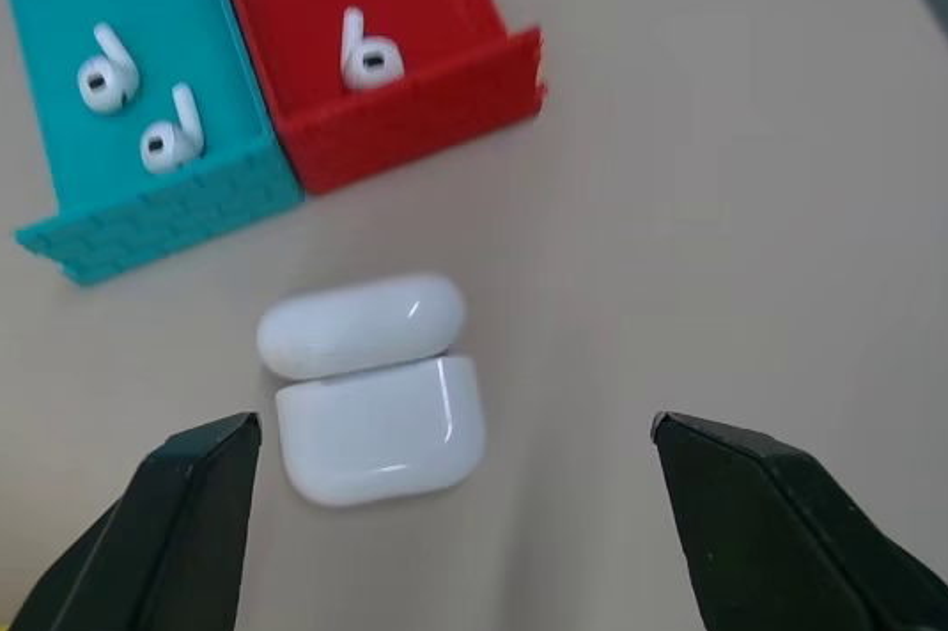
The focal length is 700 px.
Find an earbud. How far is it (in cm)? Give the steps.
Pixel: (105, 77)
Edge pixels: (78, 86), (127, 54)
Size in the image = √((127 - 78)² + (86 - 54)²) = 59 px
Actual size ≈ 1.7 cm
Distance from the camera = focal length · actual size / size in the image = 700 · 1.7 / 59 = 20.2 cm
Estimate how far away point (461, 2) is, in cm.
20.6
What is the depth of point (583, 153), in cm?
19.2
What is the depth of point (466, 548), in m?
0.168
